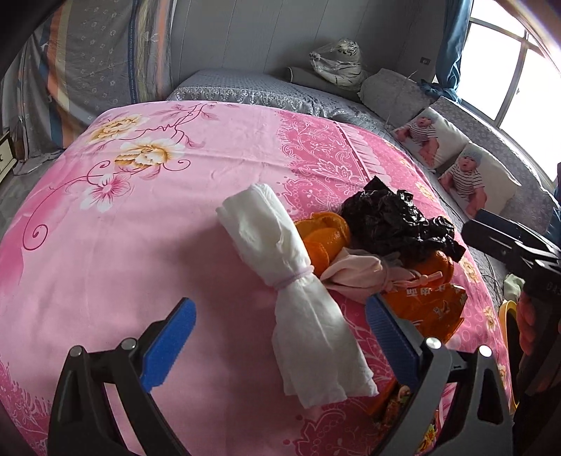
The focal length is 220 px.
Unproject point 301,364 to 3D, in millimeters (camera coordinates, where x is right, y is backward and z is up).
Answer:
(11, -99, -66)

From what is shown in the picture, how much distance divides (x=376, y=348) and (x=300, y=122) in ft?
1.234

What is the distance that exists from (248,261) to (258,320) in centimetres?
4.1

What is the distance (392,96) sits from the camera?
51.73 inches

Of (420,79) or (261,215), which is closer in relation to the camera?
(261,215)

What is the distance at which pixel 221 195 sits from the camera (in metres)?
0.202

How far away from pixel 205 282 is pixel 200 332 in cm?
3.7

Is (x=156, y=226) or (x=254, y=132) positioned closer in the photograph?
(x=156, y=226)

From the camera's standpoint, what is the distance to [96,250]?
0.131m

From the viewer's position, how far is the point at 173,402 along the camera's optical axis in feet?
0.286

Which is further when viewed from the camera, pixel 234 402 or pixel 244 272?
pixel 244 272

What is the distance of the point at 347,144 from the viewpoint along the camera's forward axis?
0.354m

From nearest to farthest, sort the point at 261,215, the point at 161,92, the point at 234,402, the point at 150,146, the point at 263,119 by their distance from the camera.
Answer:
1. the point at 234,402
2. the point at 261,215
3. the point at 150,146
4. the point at 263,119
5. the point at 161,92

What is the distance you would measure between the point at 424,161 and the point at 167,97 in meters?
1.818

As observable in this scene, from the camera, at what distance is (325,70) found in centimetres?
143.5

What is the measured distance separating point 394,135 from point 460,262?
1.167 metres

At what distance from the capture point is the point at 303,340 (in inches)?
4.10

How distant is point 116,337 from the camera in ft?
0.329

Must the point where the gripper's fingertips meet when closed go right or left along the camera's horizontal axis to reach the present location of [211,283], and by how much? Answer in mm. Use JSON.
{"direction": "left", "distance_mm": 49}

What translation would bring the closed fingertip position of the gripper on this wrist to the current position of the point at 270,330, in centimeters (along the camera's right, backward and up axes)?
(-0.7, -0.4, -2.7)

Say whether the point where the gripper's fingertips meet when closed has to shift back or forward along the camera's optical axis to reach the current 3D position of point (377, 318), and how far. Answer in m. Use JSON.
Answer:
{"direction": "back", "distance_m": 0.033}

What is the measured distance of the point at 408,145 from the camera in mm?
989

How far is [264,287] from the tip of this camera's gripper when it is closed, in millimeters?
27

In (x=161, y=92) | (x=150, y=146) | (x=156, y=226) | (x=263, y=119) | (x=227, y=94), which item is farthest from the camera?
(x=161, y=92)

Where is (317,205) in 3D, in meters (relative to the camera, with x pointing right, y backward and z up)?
(0.039, -0.226, 0.036)

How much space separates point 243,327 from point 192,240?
80mm

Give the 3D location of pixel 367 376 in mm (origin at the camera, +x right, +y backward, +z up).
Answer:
(46, -91, -73)
